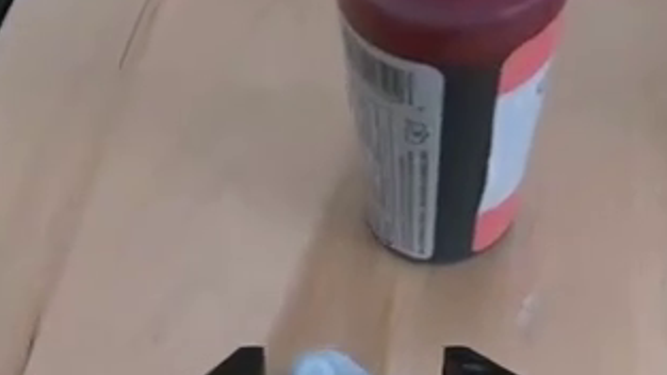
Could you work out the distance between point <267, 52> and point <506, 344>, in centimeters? roughly 10.5 cm
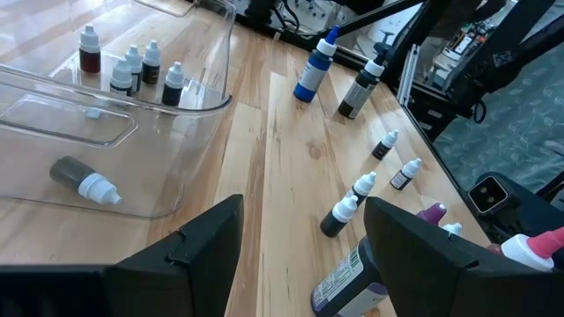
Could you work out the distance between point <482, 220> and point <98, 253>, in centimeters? roughly 45.1 cm
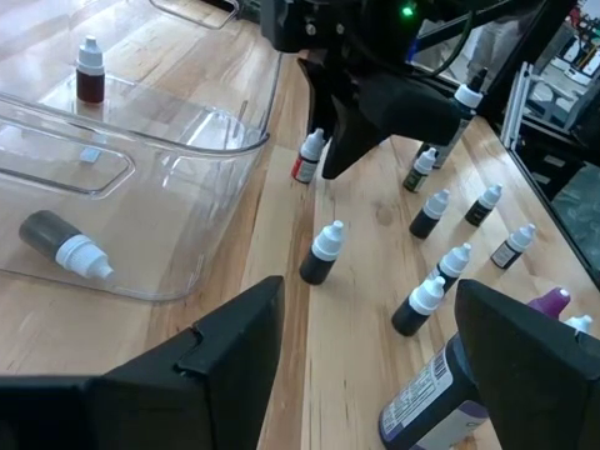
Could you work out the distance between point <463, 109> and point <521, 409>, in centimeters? roughly 41.3 cm
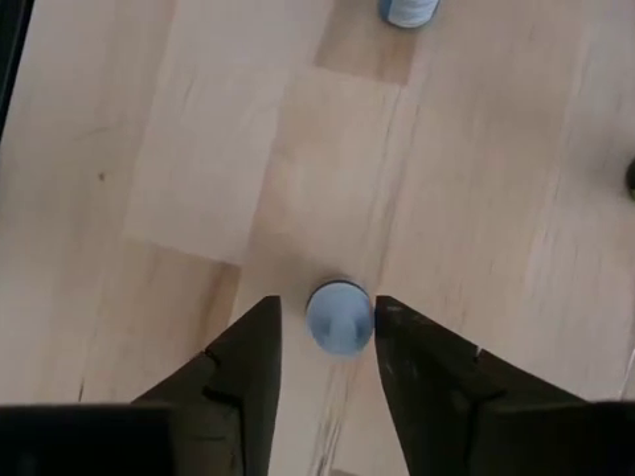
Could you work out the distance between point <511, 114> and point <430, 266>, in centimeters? roughly 5.5 cm
